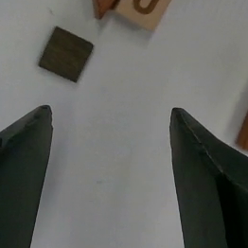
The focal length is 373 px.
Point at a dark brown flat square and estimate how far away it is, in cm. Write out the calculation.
Position in the image: (66, 53)
Opposite edges: (45, 45), (85, 64)
Apparent span = sqrt((85 - 45)**2 + (64 - 45)**2) = 44 px
Physical span ~ 3.0 cm
Depth = focal length * physical span / apparent span = 373 * 3.0 / 44 = 25.4 cm
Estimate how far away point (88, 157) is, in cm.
28.7
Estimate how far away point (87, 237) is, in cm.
30.0
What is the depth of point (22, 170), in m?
0.107
